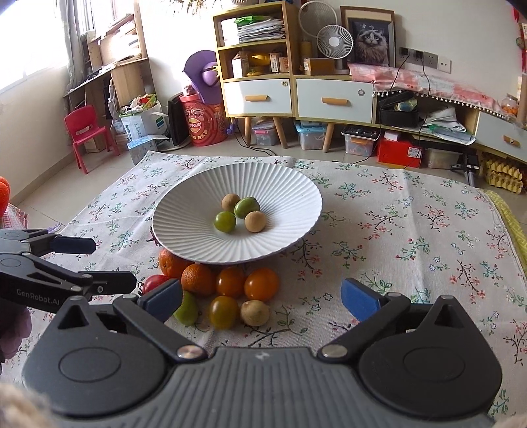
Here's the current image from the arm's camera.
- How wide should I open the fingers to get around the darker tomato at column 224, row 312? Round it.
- Around 3 centimetres, I'd say.
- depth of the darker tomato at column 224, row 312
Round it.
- Roughly 21 centimetres from the viewpoint.
